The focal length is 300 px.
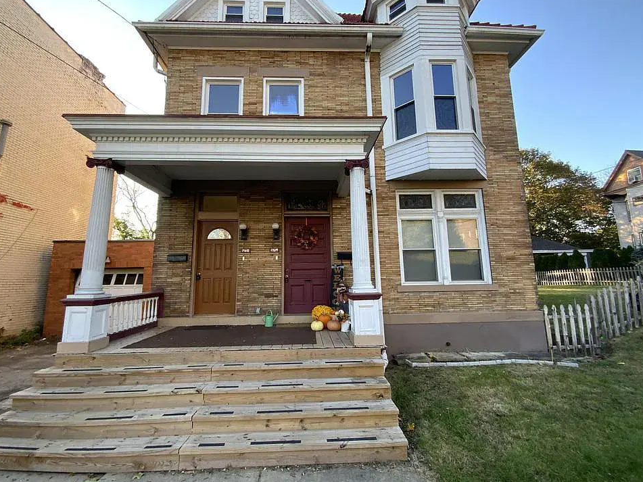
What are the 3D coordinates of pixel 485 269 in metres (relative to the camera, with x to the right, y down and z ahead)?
(3.62, 0.62, 6.63)

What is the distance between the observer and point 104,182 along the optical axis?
479 cm

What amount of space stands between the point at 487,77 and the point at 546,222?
29000 mm

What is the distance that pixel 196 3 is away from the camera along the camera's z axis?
24.1 feet

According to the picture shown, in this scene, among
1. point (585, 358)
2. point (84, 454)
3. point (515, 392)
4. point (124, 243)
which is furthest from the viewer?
point (124, 243)

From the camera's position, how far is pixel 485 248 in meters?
6.67

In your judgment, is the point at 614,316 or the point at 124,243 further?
the point at 124,243

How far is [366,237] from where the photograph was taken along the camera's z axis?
15.8 feet

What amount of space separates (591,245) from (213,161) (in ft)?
119

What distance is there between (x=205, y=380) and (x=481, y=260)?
19.5ft

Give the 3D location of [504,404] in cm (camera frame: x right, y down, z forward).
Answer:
(250, 223, 414)

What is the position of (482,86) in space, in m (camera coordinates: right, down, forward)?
(3.92, -3.77, 7.23)

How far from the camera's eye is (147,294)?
19.4 feet

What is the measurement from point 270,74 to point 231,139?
308 cm

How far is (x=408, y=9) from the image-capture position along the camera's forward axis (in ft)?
23.2

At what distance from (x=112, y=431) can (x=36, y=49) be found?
13.3 metres

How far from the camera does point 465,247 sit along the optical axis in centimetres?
671

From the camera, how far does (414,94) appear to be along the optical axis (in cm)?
663

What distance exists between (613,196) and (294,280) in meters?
30.8

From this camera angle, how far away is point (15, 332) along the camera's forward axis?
919 centimetres

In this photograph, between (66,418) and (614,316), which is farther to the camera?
(614,316)

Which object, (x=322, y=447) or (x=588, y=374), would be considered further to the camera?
(x=588, y=374)

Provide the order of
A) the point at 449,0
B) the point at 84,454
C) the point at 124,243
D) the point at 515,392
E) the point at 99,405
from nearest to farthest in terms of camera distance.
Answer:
the point at 84,454, the point at 99,405, the point at 515,392, the point at 449,0, the point at 124,243
